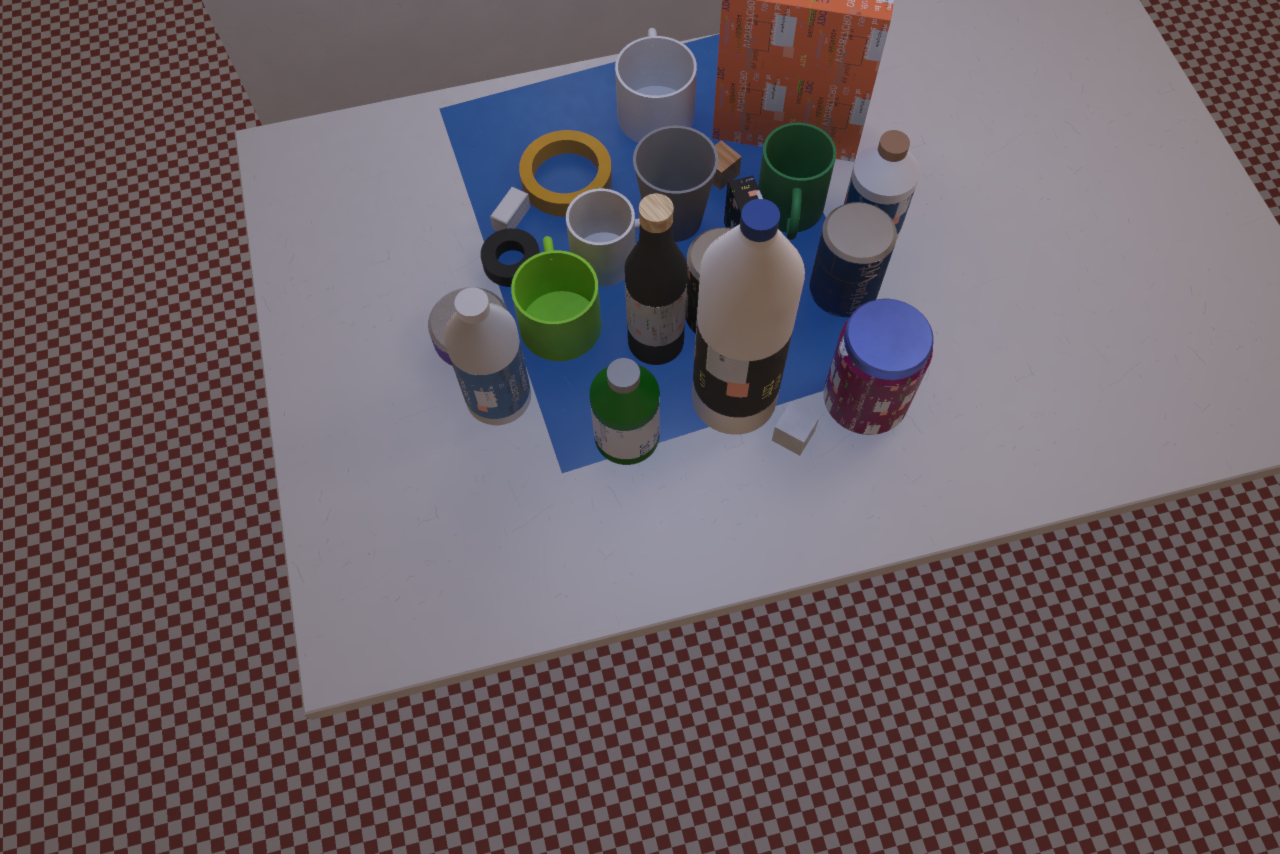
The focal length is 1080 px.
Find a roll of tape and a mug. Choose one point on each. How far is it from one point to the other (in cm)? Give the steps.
Roll of tape: at (503, 245), depth ≈ 119.1 cm
Mug: at (602, 225), depth ≈ 119.6 cm
Offset in the image plane ≈ 11.1 cm
Depth offset = 119.6 - 119.1 = 0.5 cm
Distance = √(offset in the image plane² + depth offset²) = √(11.1² + 0.5²) = 11.1 cm
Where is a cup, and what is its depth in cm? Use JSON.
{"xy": [677, 170], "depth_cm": 119.3}
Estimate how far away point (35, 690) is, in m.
1.67
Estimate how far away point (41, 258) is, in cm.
201.5
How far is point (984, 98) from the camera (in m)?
1.29
